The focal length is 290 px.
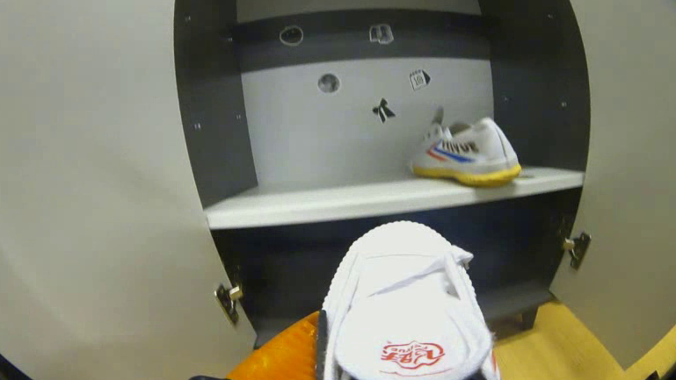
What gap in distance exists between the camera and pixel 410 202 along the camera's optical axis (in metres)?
0.259

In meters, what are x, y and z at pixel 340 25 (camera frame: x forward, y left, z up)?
(0.424, -0.003, 0.337)

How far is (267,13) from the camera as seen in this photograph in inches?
16.15

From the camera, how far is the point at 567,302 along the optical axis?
0.802 ft

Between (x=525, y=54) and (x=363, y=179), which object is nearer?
(x=525, y=54)

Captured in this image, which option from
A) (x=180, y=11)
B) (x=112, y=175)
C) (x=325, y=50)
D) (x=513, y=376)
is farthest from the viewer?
(x=325, y=50)

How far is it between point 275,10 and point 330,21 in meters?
0.108

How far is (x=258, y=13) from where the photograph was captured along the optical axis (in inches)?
16.11

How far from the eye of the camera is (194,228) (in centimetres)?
24.2

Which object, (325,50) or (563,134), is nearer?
(563,134)

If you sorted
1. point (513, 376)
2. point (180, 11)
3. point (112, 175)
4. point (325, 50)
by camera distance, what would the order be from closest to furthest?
point (112, 175) < point (180, 11) < point (513, 376) < point (325, 50)

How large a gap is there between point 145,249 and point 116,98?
12.2cm

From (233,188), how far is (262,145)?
0.460 feet

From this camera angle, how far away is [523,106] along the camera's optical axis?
362mm

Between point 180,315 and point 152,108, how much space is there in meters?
0.194

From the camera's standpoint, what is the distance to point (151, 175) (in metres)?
0.182

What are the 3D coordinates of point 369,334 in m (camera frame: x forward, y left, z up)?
(0.102, -0.013, -0.069)

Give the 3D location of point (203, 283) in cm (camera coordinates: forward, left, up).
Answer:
(23.8, 13.1, -10.3)

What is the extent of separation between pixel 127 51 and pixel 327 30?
1.253ft

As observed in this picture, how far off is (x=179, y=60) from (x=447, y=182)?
31.9 centimetres

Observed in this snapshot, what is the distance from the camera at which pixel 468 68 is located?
451mm

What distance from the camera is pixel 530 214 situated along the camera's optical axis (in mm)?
352

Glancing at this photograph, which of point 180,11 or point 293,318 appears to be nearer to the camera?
point 180,11
